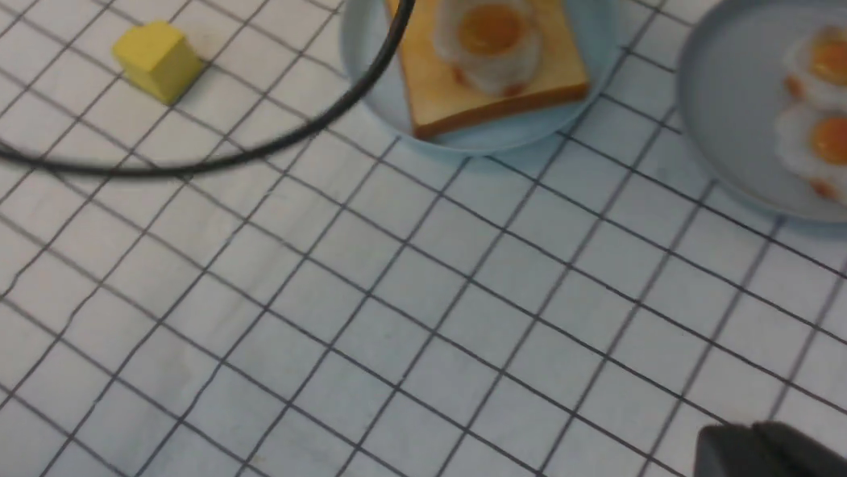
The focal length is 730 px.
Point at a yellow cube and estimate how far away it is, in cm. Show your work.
Position in the image: (153, 51)
Edge pixels: (134, 84), (181, 33)
Size in the image = √((181 - 134)² + (84 - 33)²) = 69 px
True size ≈ 4.8 cm
Distance = focal length · true size / size in the image = 730 · 4.8 / 69 = 50.8 cm
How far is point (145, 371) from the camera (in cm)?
43.6
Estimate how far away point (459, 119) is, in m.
0.473
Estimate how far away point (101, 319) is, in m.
0.448
